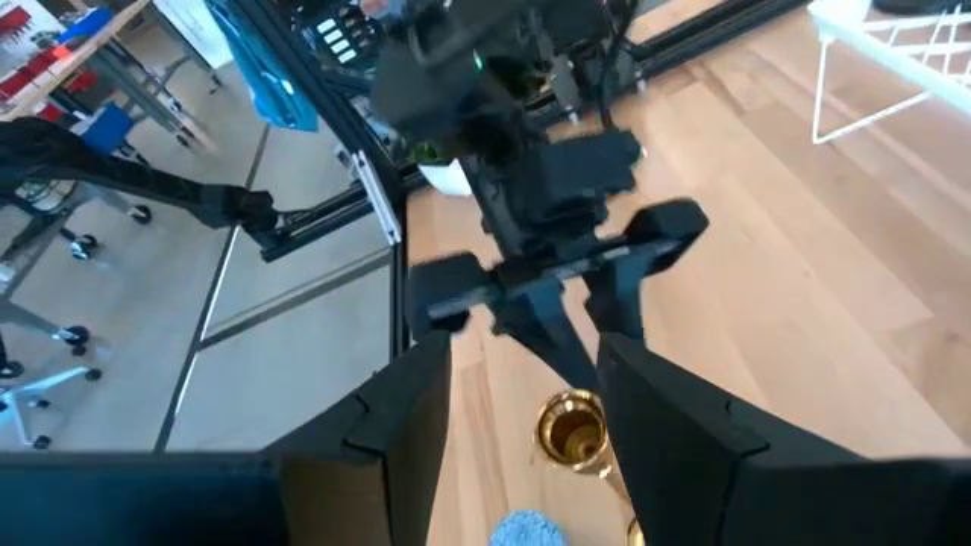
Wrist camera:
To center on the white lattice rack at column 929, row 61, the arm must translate right.
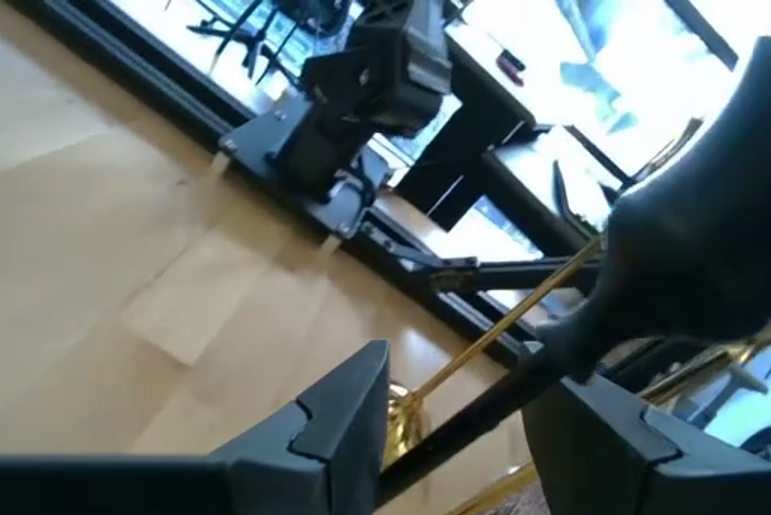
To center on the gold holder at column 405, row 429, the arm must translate left.
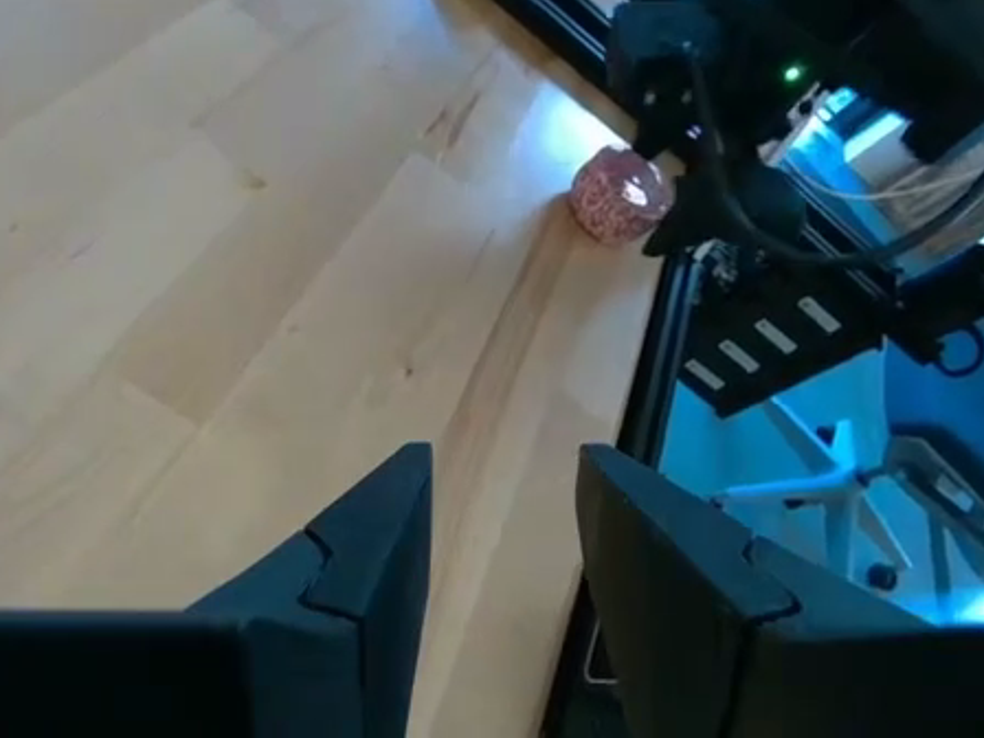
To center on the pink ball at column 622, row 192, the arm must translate right.
